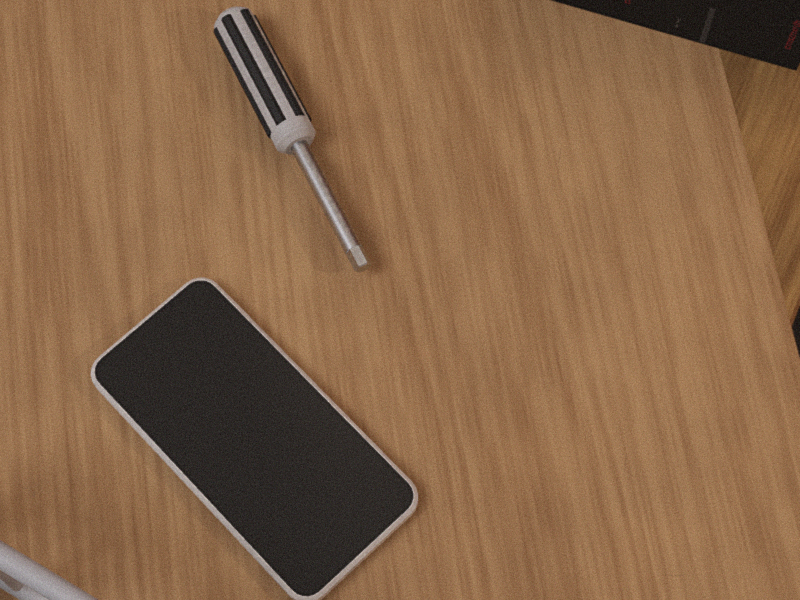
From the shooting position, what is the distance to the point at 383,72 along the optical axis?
0.794 metres

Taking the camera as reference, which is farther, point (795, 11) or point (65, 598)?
point (795, 11)

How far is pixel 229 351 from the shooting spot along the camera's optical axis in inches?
28.81

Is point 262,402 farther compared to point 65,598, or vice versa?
point 262,402

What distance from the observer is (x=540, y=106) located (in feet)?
2.580

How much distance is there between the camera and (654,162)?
30.51 inches

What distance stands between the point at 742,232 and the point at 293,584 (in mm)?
265

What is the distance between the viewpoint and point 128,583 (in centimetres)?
70.1

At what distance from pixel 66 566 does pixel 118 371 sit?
89mm

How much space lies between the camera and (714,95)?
2.586 feet

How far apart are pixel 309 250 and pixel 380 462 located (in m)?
0.110

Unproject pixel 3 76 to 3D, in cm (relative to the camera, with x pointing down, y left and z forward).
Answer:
(-10.9, 19.3, 79.4)

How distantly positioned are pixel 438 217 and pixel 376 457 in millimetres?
123

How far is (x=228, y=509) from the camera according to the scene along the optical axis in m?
0.705

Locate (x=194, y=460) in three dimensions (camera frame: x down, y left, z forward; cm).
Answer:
(7.0, 9.0, 71.3)

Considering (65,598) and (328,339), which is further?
(328,339)

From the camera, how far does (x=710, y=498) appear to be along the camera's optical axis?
714mm
